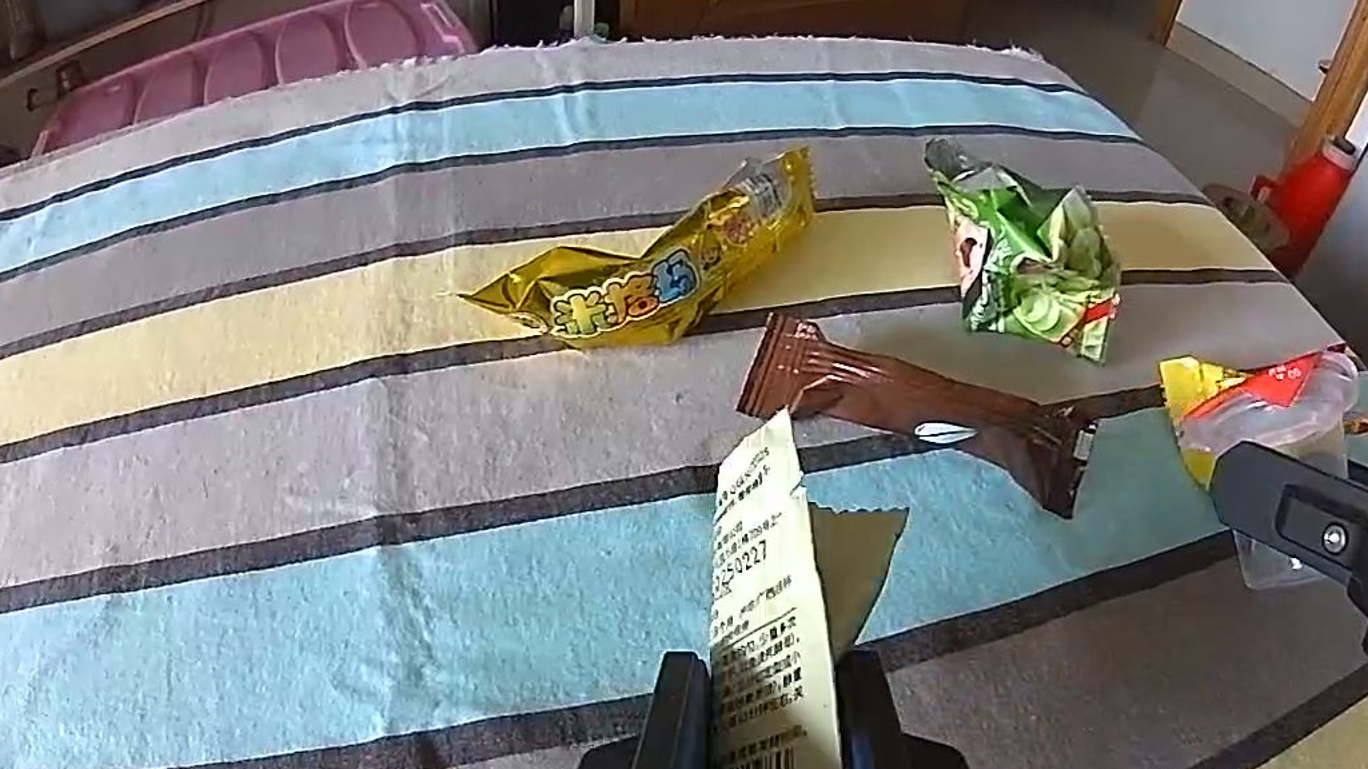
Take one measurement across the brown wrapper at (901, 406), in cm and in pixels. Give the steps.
True span ≈ 8.5 cm
Edge pixels: (755, 359), (1082, 466)
Span in the image = √((1082 - 755)² + (466 - 359)²) = 344 px
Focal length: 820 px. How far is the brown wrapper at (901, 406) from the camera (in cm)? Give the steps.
Depth = focal length × true span / span in the image = 820 × 8.5 / 344 = 20.3 cm
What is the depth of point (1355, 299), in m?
0.657
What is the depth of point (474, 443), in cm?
18.5
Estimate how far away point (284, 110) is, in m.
0.278
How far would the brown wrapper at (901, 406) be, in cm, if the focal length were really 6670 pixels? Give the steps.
Depth = focal length × true span / span in the image = 6670 × 8.5 / 344 = 164.8 cm
